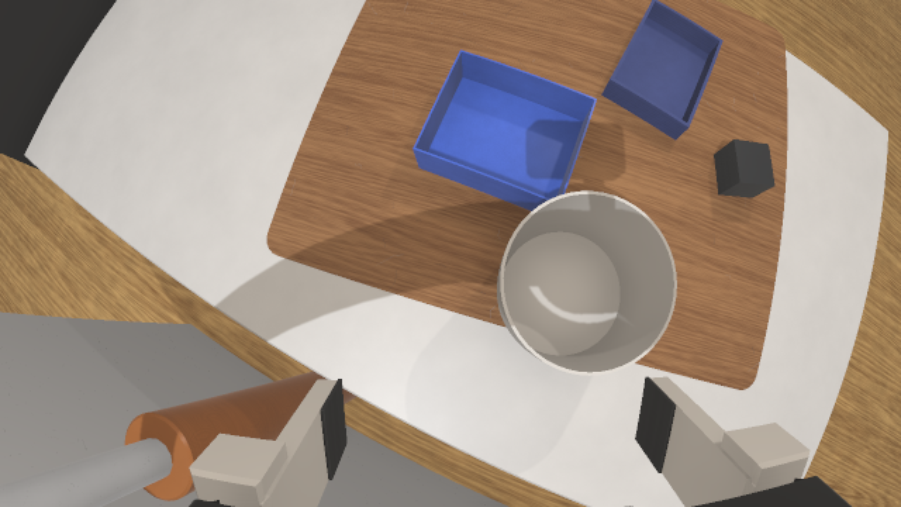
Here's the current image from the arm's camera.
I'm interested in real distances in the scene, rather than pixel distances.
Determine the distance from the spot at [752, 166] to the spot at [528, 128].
8.2 in.
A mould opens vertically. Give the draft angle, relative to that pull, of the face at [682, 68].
90°.
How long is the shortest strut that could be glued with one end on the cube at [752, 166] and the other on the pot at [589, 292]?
5.0 in.
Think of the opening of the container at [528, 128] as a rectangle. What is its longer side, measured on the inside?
4.7 in.
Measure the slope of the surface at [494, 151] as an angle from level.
0°.
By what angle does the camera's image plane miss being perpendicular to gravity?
9°.
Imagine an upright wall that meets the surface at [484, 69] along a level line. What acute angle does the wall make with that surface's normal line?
90°.
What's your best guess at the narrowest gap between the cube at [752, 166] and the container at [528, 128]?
5.3 in.
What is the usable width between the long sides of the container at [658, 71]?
3.0 in.
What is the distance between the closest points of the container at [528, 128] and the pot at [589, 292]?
0.3 in.
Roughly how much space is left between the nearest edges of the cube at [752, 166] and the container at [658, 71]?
1.6 in.
